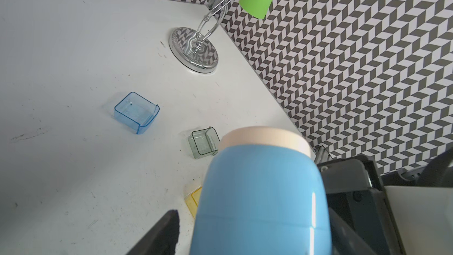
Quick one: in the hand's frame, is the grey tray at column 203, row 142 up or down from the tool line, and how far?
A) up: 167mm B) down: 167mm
B)
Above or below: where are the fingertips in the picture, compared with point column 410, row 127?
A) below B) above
A)
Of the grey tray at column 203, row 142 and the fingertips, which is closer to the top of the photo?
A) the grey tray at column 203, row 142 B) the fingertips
A)
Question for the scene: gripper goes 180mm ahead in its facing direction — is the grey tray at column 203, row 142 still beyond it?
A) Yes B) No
A)
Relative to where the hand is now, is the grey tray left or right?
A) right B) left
B)
